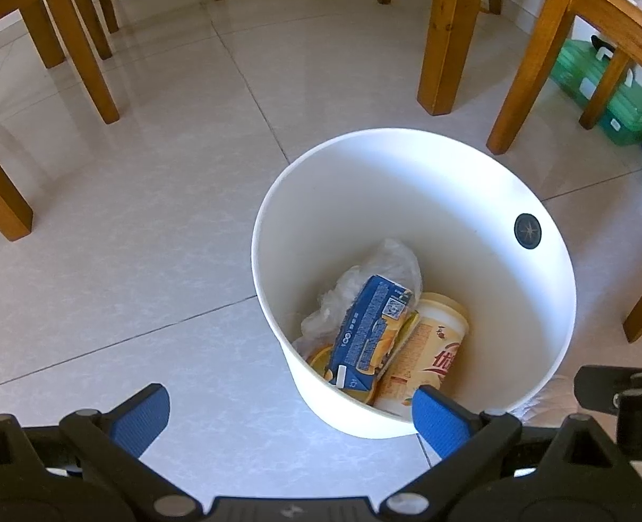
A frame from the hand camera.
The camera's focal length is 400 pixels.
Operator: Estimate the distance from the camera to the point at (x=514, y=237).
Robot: ~31.3 cm
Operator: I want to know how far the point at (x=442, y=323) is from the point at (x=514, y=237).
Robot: ~11.2 cm
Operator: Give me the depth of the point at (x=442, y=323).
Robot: ~37.0 cm
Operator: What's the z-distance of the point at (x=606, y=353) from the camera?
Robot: ~48.7 cm
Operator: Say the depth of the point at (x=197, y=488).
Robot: ~38.2 cm
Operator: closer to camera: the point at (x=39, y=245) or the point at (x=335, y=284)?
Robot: The point at (x=335, y=284)
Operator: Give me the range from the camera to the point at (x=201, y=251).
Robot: ~55.2 cm
